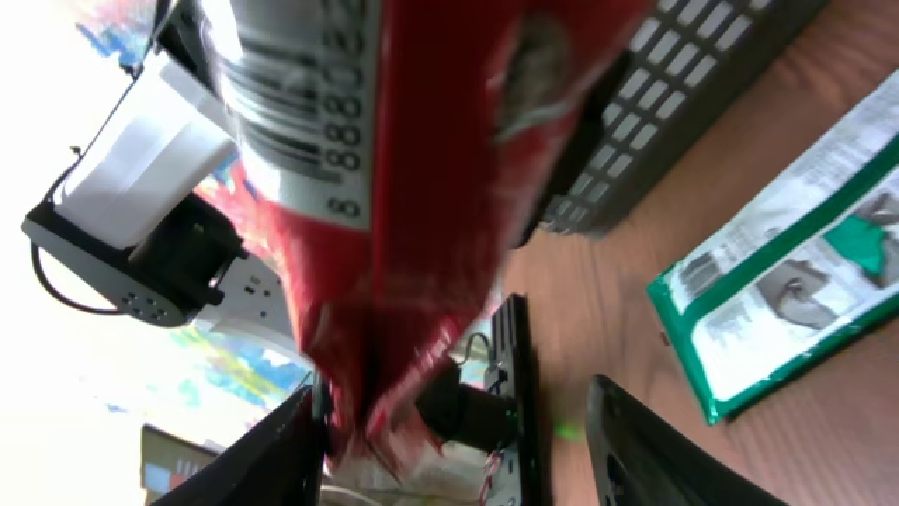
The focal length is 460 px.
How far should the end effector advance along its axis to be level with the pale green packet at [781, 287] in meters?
0.179

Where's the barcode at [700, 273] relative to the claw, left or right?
right

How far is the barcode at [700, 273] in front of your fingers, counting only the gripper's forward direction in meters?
0.248

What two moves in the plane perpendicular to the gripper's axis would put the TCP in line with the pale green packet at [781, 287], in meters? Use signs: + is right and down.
0.211, 0.068

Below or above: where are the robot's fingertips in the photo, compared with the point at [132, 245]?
below

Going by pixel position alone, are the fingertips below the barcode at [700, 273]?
yes

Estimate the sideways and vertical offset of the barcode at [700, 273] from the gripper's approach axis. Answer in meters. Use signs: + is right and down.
0.199, 0.093

